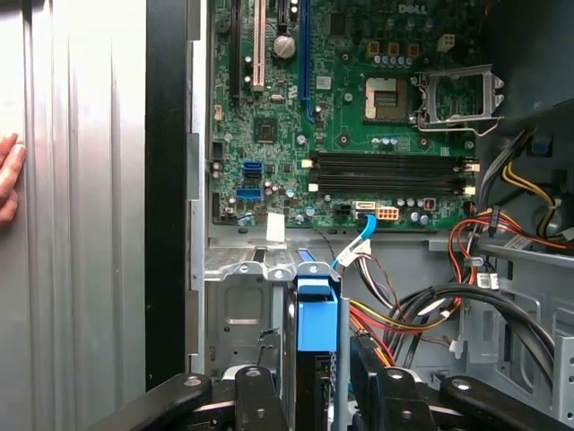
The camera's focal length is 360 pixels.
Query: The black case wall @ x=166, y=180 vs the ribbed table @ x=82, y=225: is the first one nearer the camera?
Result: yes
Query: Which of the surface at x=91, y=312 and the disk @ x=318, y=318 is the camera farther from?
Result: surface at x=91, y=312
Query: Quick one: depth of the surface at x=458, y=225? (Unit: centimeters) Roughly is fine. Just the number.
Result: 32
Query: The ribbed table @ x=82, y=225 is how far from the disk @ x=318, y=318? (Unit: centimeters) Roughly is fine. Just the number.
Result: 26
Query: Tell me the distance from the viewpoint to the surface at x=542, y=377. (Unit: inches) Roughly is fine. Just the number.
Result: 10
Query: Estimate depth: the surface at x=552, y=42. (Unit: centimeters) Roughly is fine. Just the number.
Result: 25
